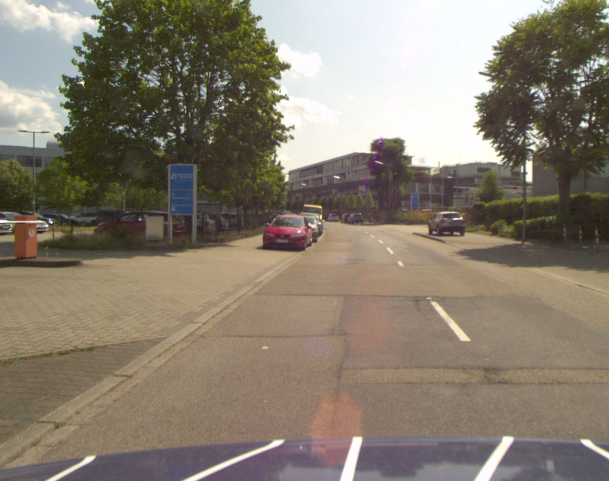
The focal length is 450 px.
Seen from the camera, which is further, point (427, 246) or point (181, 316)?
point (427, 246)

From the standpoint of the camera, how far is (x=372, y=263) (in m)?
16.0

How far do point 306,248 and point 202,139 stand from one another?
25.7ft

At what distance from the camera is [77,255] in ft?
53.4

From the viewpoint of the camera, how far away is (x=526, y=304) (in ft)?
27.7

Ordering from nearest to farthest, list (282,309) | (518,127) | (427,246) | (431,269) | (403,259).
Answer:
1. (282,309)
2. (431,269)
3. (403,259)
4. (518,127)
5. (427,246)

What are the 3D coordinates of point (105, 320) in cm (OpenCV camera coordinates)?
(-287, 116, 712)

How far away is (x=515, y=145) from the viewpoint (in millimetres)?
19686

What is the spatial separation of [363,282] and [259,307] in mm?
3942

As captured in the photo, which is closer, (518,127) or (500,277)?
(500,277)

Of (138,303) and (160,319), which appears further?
(138,303)

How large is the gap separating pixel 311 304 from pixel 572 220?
63.4ft

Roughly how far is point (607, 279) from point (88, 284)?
41.6 feet

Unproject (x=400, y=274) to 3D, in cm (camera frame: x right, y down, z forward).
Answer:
(295, 102, 1308)

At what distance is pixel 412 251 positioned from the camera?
21.1m

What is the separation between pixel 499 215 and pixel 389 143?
126 feet

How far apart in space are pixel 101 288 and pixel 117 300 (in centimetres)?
138

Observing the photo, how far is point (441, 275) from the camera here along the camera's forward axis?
41.3ft

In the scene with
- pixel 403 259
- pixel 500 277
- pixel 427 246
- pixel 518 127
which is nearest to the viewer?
pixel 500 277

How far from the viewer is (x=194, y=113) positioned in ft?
72.1

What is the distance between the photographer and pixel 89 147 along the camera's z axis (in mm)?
18949

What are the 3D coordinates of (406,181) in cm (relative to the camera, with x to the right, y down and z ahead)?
(1599, -916, 6652)

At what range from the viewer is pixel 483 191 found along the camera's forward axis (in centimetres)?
5289
